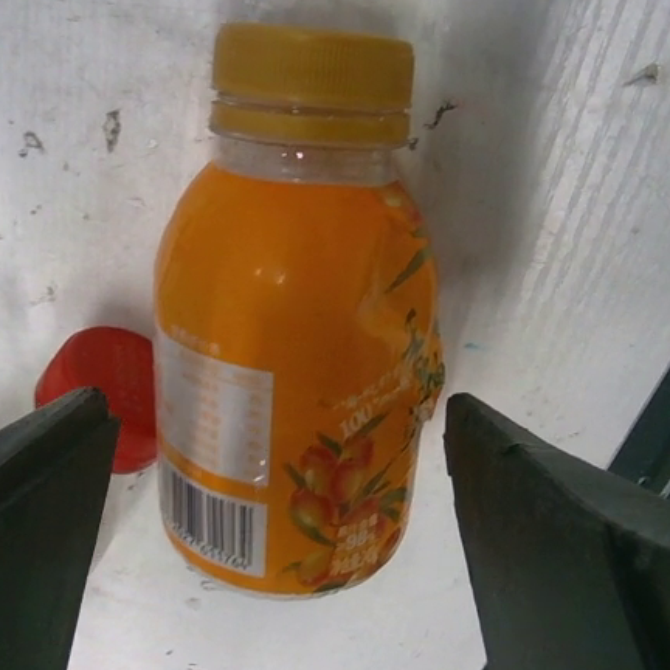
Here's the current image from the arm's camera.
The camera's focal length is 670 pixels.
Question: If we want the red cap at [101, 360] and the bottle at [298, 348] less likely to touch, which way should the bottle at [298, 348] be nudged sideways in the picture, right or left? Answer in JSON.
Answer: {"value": "right"}

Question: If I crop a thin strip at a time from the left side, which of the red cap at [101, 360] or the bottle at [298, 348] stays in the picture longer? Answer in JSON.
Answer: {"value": "the bottle"}

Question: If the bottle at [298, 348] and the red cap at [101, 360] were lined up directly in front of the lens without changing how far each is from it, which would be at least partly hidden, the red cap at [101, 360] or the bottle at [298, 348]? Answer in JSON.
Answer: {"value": "the red cap"}

